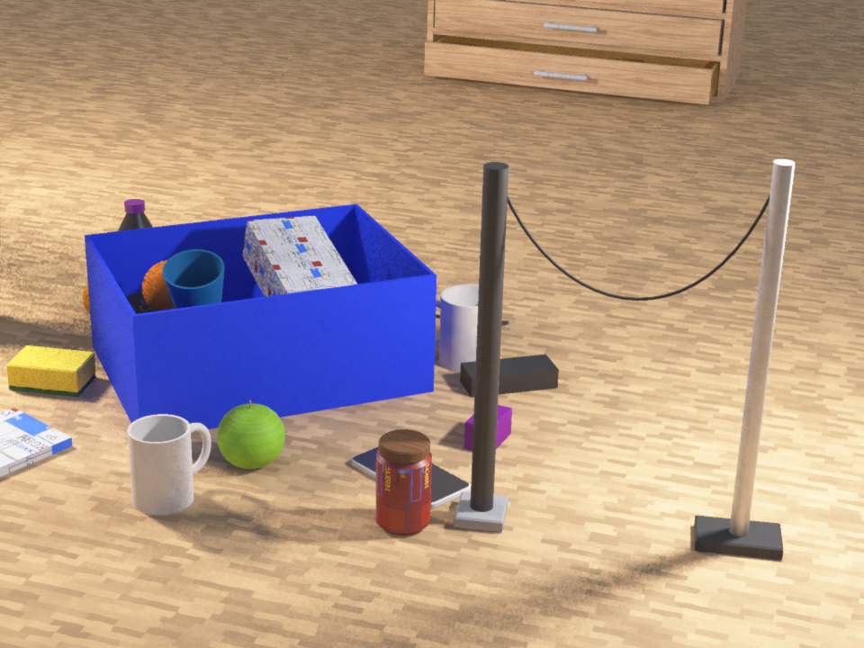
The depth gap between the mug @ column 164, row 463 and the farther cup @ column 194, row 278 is 0.27m.
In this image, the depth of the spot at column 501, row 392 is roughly 2.01m.
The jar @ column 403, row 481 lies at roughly 1.64m from the camera.
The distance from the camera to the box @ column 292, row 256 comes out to 2.00m.
